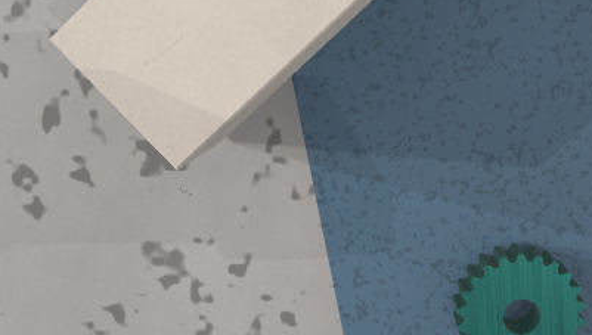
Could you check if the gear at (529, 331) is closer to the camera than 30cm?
yes
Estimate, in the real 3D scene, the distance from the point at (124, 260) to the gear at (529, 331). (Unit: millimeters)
~107mm
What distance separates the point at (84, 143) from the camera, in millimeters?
~224mm
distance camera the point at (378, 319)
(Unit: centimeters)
~22.2cm
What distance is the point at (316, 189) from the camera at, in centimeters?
~21.9cm
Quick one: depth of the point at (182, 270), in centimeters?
~22.7cm
